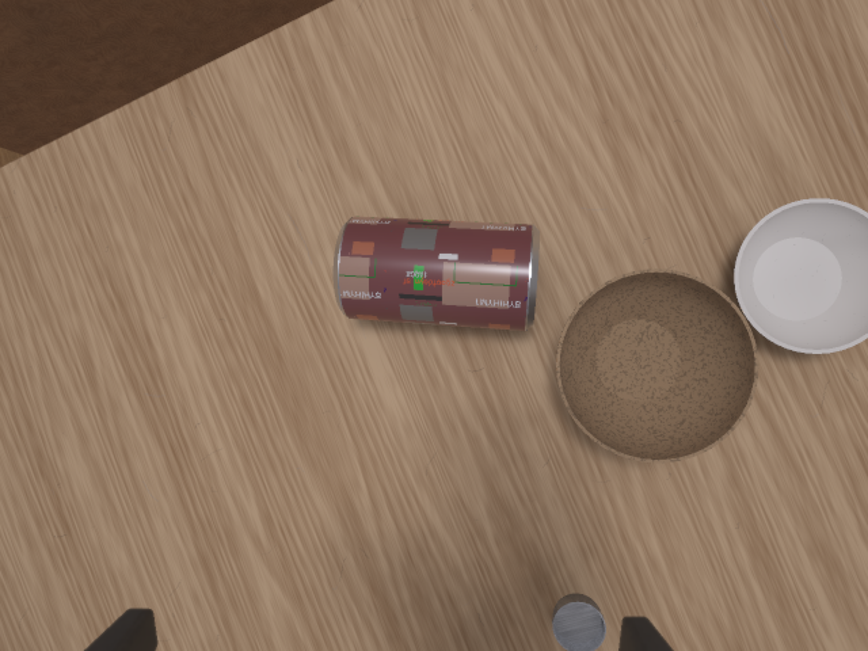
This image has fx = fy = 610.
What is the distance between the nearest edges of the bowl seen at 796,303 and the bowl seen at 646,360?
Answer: 0.5 in
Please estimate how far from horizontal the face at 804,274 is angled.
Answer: 0 degrees
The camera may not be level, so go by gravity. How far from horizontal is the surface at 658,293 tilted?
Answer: 56 degrees
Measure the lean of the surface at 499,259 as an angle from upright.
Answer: 77 degrees
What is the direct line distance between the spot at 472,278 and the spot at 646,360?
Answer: 5.3 in
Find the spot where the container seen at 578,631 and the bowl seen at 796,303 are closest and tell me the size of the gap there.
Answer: 7.9 in
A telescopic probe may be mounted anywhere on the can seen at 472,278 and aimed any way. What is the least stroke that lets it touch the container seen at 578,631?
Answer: 7.1 in
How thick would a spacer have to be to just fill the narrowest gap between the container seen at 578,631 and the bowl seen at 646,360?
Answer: 4.3 in
